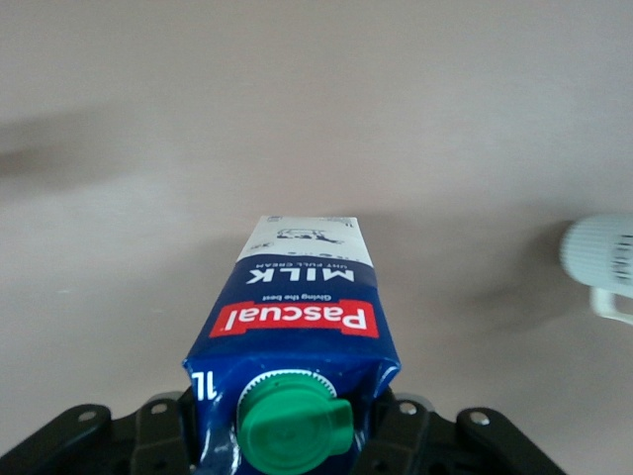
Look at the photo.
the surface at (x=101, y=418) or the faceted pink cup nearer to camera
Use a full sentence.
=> The camera can't see the faceted pink cup from here.
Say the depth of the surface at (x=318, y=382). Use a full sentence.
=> The estimated depth of the surface at (x=318, y=382) from the camera is 11.1 cm.
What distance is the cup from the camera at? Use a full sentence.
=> The camera's distance to the cup comes out to 35.4 cm.
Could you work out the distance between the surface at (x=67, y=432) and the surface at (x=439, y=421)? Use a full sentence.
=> The surface at (x=67, y=432) and the surface at (x=439, y=421) are 9.9 cm apart.
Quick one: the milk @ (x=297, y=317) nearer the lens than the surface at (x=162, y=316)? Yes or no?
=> Yes.
